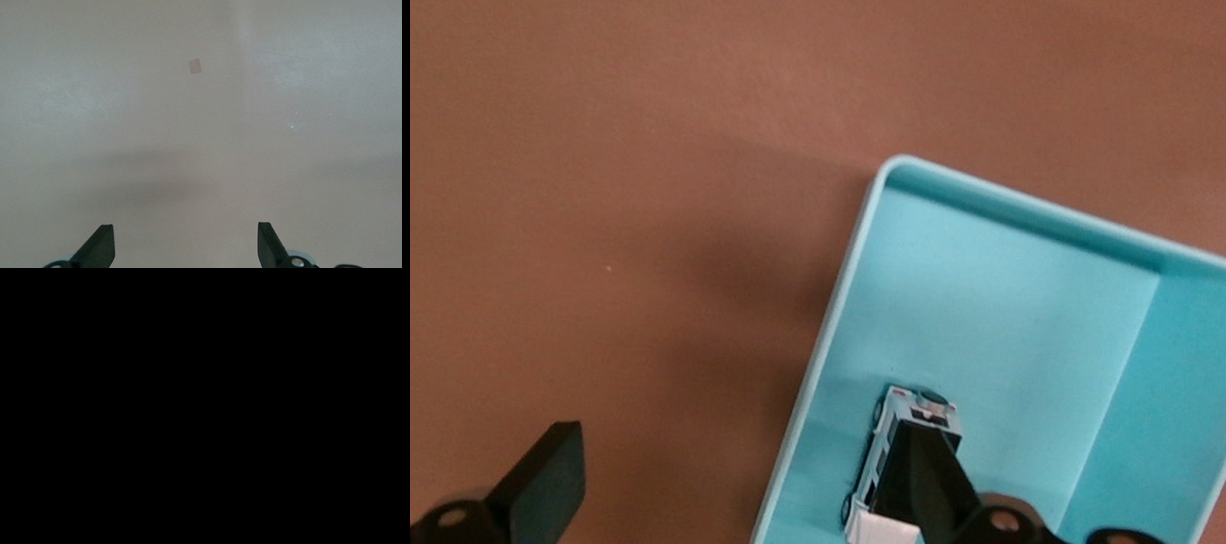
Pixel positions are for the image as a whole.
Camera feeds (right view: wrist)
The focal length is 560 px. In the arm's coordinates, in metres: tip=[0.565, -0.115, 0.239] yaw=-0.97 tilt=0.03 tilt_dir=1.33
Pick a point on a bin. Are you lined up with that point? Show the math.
Bin: pixel (1018, 307)
Going straight down, the gripper lands at: (778, 287)
Error right in the picture ≈ 0.174 m
Error up in the picture ≈ -0.016 m
Picture right, in the arm's axes = (cos(yaw), sin(yaw)) = (cos(-0.97), sin(-0.97)) = (0.565, -0.825)
Picture up, in the arm's axes = (-sin(yaw), cos(yaw)) = (0.825, 0.565)
Move = error right · picture right + error up · picture up = 0.174 · (0.565, -0.825) + (-0.016) · (0.825, 0.565) = (0.085, -0.153) m
Goal = tip + move = (0.565, -0.115) + (0.085, -0.153) = (0.650, -0.268) m
Distance to move = √(0.085² + (-0.153)²) = 0.175 m
Lined up (within 0.02 m)? 0.175 ≥ 0.02, so no
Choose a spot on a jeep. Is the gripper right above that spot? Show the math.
Jeep: pixel (881, 461)
Going straight down, the gripper lands at: (778, 287)
Error right in the picture ≈ 0.069 m
Error up in the picture ≈ -0.113 m
Picture right, in the arm's axes = (cos(yaw), sin(yaw)) = (cos(-0.97), sin(-0.97)) = (0.565, -0.825)
Picture up, in the arm's axes = (-sin(yaw), cos(yaw)) = (0.825, 0.565)
Move = error right · picture right + error up · picture up = 0.069 · (0.565, -0.825) + (-0.113) · (0.825, 0.565) = (-0.054, -0.121) m
Goal = tip + move = (0.565, -0.115) + (-0.054, -0.121) = (0.511, -0.236) m
Distance to move = √((-0.054)² + (-0.121)²) = 0.133 m
Lined up (within 0.02 m)? 0.133 ≥ 0.02, so no
